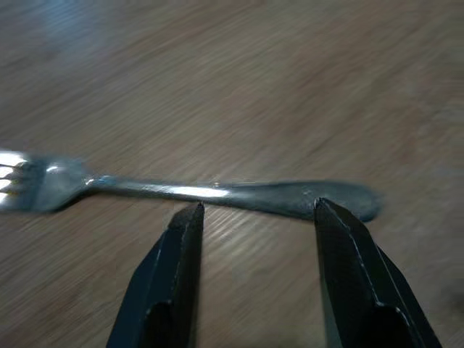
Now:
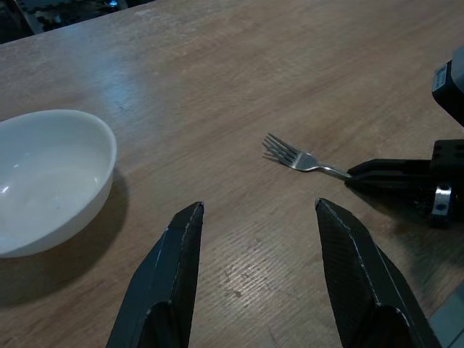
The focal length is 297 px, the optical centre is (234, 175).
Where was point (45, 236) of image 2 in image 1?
out of view
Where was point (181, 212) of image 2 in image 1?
on the gripper
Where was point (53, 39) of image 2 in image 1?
out of view
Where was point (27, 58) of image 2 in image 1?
out of view
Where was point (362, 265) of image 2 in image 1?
on the gripper
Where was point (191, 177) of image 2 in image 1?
out of view
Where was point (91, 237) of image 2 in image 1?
out of view
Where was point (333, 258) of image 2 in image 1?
on the gripper
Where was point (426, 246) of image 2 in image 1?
out of view
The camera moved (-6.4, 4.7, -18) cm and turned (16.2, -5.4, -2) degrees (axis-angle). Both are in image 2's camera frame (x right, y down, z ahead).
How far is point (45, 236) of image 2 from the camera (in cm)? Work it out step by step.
Match in image 1: out of view, so can't triangulate
Depth by eye ≈ 19.9 cm
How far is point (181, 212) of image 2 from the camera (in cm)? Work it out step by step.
Match in image 1: it moves with the camera, so can't triangulate
Depth by eye ≈ 9.7 cm
